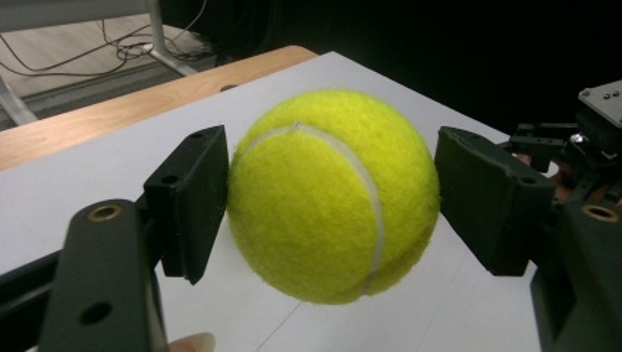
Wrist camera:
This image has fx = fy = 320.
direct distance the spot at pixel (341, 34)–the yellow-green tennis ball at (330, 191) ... 1582 millimetres
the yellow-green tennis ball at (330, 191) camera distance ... 84 millimetres
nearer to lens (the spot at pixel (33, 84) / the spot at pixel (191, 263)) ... the spot at pixel (191, 263)
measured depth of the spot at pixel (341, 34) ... 1507 millimetres
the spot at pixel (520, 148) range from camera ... 350 millimetres
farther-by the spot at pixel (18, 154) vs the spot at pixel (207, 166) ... 265 millimetres
